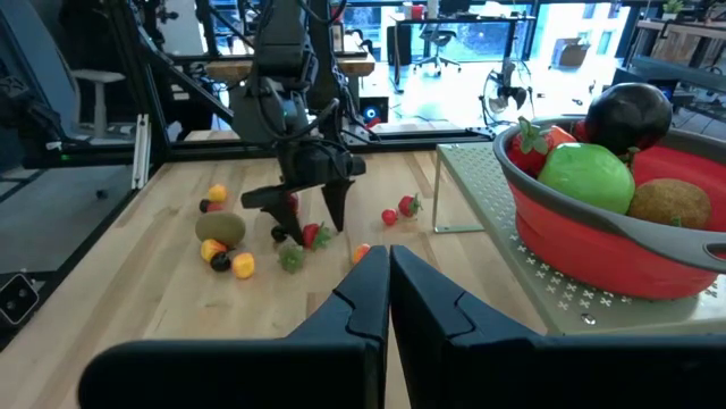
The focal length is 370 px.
**Question:** Say the depth of point (x=499, y=101). Round it.
**Answer:** about 3.1 m

**Question:** depth of point (x=395, y=68)
Round it.
**Answer:** about 3.5 m

**Question:** Depth check: which is nearer the camera, point (x=698, y=291) or point (x=168, y=80)?
**Answer:** point (x=698, y=291)

**Question:** For this image, determine the depth of point (x=625, y=30). Round it.
**Answer:** about 3.4 m

**Question:** Estimate the distance from the camera to point (x=590, y=43). Round it.
**Answer:** about 3.5 m

**Question:** the depth at point (x=698, y=149)? Round it.
**Answer:** about 0.3 m

**Question:** how far away is point (x=168, y=80) from point (x=590, y=43)
Round it.
**Answer:** about 4.0 m

**Question:** If you stretched a string from point (x=395, y=68) straight to point (x=698, y=291), how long would it be? Round it.
**Answer:** about 3.5 m

